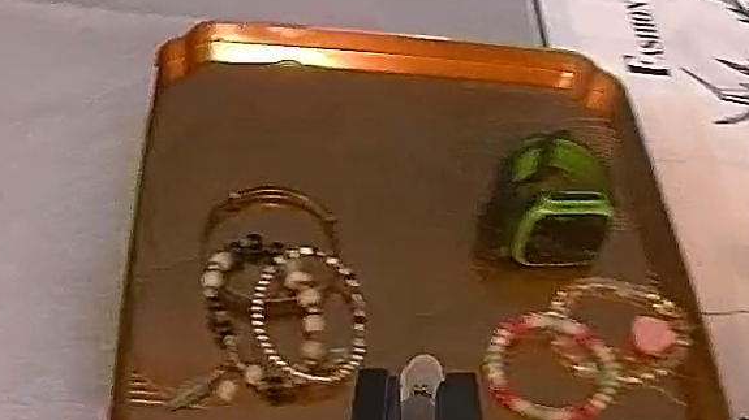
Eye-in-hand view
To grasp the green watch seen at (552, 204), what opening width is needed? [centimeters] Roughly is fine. 6
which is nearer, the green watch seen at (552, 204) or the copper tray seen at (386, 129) green watch
